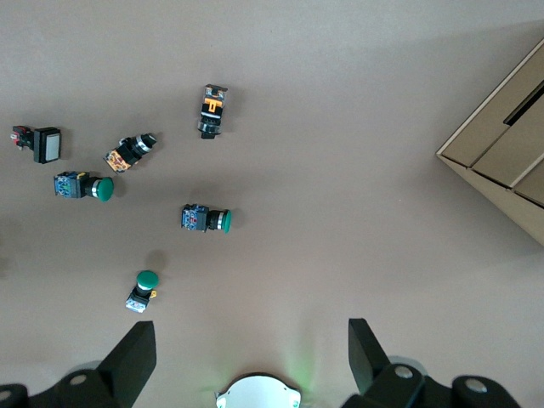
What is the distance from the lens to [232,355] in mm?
696

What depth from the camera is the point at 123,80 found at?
0.476 meters

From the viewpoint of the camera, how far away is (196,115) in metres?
0.498

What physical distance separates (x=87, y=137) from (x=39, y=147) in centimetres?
6.6

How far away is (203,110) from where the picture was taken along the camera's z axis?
465mm

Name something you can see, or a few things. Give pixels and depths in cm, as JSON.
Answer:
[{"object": "cardboard box", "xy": [501, 153], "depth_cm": 41.4}]

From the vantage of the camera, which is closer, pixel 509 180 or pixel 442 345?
pixel 509 180

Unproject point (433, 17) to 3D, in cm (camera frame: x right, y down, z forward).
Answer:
(22.2, -26.3, 45.5)

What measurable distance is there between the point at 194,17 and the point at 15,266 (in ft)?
1.765

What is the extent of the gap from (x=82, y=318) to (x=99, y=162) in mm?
332

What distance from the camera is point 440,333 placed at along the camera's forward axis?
0.688 meters

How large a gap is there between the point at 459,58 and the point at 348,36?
6.65 inches

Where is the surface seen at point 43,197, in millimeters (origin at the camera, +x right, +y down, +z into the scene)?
(-384, -13, 544)

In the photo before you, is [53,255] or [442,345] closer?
[53,255]

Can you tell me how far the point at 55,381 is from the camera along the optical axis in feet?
2.336

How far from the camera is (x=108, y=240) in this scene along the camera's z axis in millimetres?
578

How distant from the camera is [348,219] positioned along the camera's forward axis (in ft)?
1.890

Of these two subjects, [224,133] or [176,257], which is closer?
[224,133]
